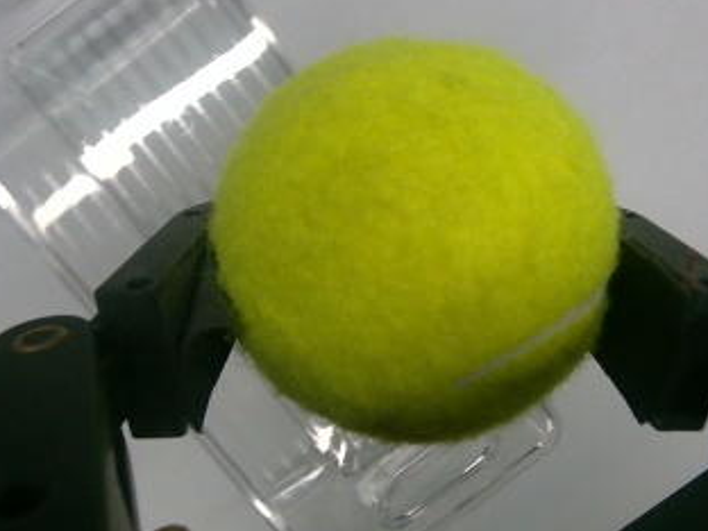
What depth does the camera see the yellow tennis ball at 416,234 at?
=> 7.2 cm.
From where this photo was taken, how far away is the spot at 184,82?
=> 22.2 cm.
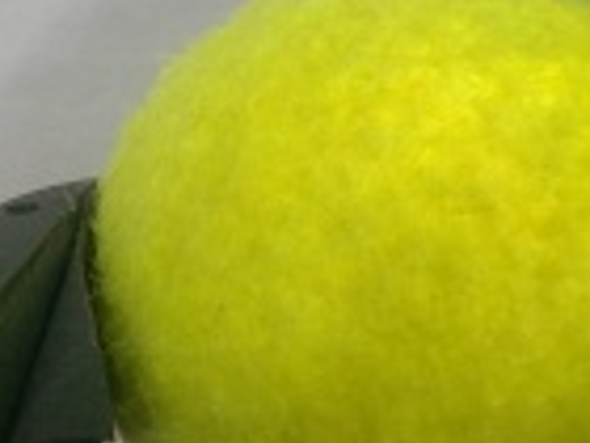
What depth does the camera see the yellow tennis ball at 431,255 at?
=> 7.4 cm.
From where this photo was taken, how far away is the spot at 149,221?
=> 8.8 cm.
